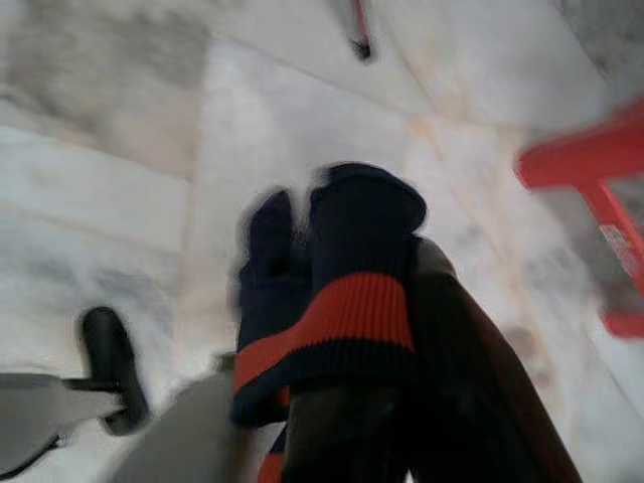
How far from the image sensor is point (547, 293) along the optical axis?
2.066 ft

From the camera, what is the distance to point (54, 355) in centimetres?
60.6

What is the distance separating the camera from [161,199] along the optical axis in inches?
23.54

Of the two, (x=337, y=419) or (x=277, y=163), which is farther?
(x=277, y=163)

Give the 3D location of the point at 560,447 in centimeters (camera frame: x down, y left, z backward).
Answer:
(3.9, -4.4, -7.4)

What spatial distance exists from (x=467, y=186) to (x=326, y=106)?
0.806 feet

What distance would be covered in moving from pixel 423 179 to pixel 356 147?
0.112 m

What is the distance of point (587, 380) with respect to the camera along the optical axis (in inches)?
25.31

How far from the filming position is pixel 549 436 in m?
0.072

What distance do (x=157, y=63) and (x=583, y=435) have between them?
87.9 centimetres

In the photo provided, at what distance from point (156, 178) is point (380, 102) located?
0.351 metres

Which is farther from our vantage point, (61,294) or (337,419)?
(61,294)

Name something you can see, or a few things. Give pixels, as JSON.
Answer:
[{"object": "red band", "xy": [337, 303]}]

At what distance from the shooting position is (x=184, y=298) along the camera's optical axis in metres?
0.603

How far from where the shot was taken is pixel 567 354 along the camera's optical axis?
2.093ft

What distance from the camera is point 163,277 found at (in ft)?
1.974

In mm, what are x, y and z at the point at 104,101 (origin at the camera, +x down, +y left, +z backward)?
(-193, 315, -592)
